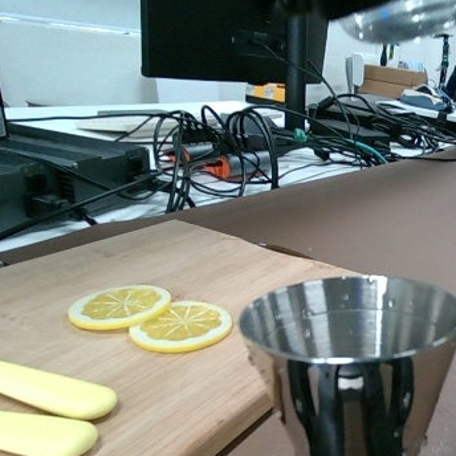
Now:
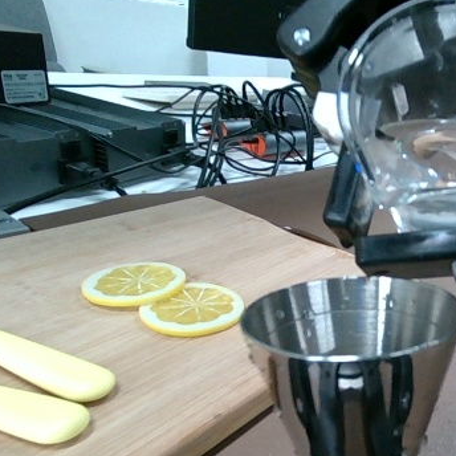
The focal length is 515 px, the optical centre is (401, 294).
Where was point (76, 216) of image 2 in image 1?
[48, 248]
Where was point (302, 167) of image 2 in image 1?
[268, 186]
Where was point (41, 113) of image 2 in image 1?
[2, 148]
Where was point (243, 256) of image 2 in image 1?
[223, 273]
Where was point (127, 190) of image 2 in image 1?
[97, 219]
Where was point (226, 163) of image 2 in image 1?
[192, 187]
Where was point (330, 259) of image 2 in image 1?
[308, 270]
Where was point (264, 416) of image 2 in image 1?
[265, 419]
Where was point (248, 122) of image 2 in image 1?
[210, 146]
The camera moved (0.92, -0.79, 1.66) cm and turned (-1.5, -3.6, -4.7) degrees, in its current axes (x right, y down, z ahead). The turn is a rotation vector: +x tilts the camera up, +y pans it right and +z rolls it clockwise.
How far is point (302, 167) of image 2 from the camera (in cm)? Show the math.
Match in image 1: (268, 186)
Lens distortion: small
Corrected for the turn = (268, 186) rotated by (1.5, 3.6, 4.7) degrees = (311, 164)
Parallax in x = 311 - 302 = 9 px, too small to triangulate
Estimated depth: about 71.0 cm
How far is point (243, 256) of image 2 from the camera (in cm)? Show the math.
Match in image 1: (223, 273)
Lens distortion: small
Corrected for the turn = (223, 273) rotated by (1.5, 3.6, 4.7) degrees = (261, 247)
Parallax in x = 261 - 243 = 18 px
Pixels from centre = 261 - 401 = -140 px
Depth = (focal length * move right - pixels from centre * move ahead) / parallax = (515 * 0.92 - (-140) * 1.66) / 18 = (473.8 - (-232.4)) / 18 = 706.2 / 18 = 39.2 cm
